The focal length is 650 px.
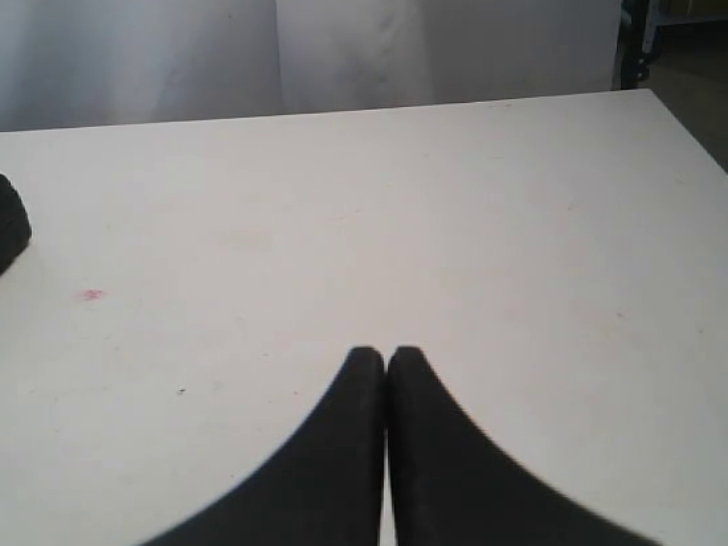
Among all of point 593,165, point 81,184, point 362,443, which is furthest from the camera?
point 81,184

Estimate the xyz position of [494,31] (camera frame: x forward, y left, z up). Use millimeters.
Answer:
(763, -154, 287)

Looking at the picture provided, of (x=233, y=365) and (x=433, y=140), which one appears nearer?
(x=233, y=365)

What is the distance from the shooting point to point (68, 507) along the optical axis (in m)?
0.318

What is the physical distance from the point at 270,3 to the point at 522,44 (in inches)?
11.85

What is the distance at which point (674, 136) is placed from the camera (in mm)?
567

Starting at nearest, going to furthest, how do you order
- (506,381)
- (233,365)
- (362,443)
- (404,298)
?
(362,443), (506,381), (233,365), (404,298)

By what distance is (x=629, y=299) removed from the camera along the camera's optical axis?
0.402 meters

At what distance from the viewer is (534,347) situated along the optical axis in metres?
0.376

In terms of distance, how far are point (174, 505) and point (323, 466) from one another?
0.872 feet

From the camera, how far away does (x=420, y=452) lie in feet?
0.264

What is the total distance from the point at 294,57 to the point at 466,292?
448 mm

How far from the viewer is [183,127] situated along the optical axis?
2.189ft

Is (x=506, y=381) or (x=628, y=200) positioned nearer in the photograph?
(x=506, y=381)

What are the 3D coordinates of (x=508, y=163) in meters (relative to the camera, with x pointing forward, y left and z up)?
(0.554, -0.124, 0.094)

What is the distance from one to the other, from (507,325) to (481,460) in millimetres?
322

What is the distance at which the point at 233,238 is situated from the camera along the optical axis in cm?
49.3

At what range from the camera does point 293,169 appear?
1.886 ft

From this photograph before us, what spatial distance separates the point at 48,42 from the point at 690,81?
7.658 feet

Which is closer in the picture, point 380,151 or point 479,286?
point 479,286

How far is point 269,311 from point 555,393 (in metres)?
0.183

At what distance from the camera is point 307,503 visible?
2.68 inches

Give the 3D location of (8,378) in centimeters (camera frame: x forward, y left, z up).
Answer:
(39.2, 20.8, -6.2)
